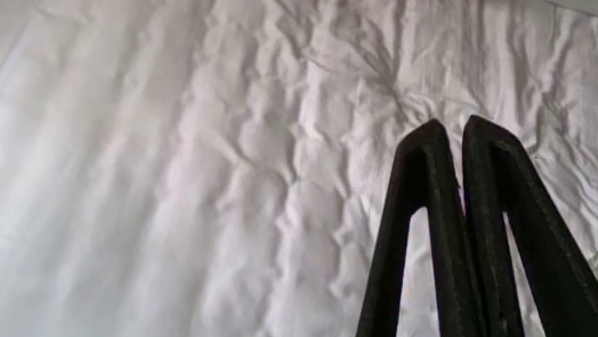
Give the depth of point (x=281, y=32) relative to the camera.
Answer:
93.3cm, roughly.
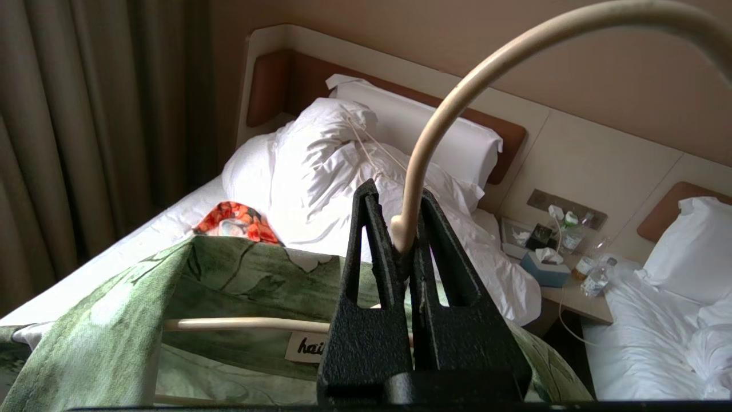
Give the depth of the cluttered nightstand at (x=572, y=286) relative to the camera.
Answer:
158.9cm, roughly.
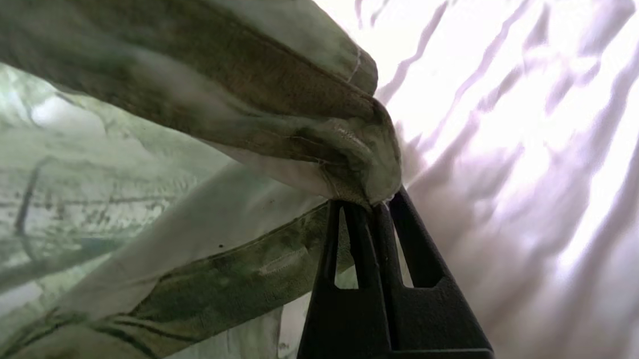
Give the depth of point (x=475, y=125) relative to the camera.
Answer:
29.1cm, roughly.
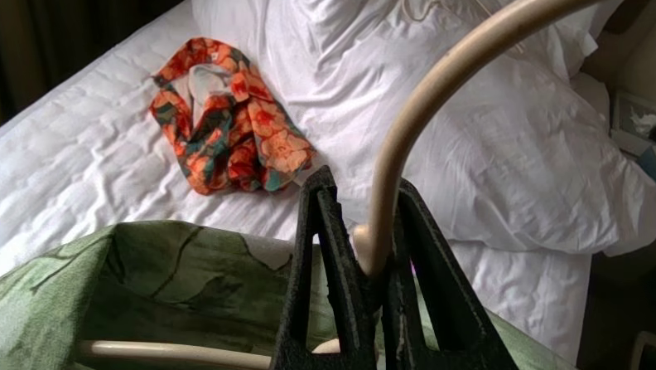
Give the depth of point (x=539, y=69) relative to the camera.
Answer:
110.4cm, roughly.
